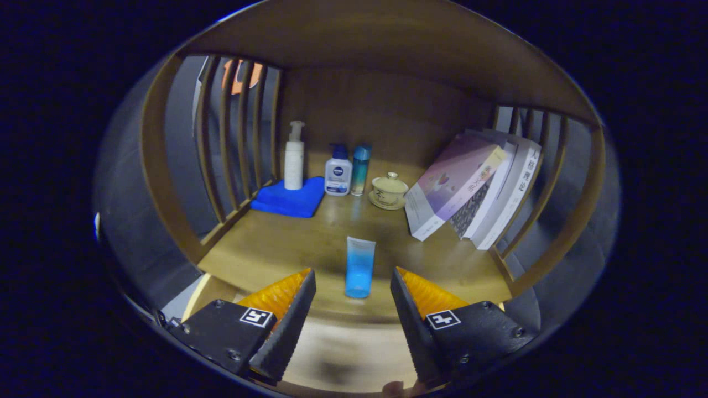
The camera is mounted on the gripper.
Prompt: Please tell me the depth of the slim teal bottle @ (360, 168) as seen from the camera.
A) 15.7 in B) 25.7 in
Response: A) 15.7 in

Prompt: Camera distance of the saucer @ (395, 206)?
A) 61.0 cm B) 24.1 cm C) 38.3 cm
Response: C) 38.3 cm

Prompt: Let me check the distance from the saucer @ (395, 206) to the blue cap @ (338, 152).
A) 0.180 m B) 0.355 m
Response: A) 0.180 m

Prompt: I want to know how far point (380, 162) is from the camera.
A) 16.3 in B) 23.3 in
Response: A) 16.3 in

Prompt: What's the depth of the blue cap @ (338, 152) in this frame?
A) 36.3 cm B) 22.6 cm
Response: A) 36.3 cm

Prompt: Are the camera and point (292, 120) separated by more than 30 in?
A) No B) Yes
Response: A) No

